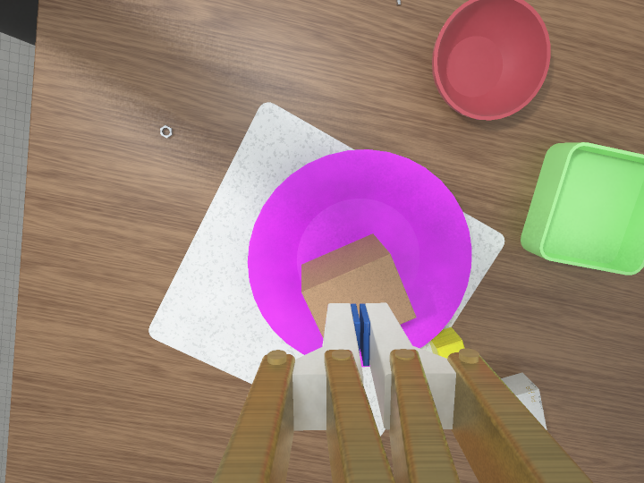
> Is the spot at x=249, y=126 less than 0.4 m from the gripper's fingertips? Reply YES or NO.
YES.
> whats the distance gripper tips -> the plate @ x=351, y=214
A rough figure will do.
0.27 m.
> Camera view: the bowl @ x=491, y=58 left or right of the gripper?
Right.
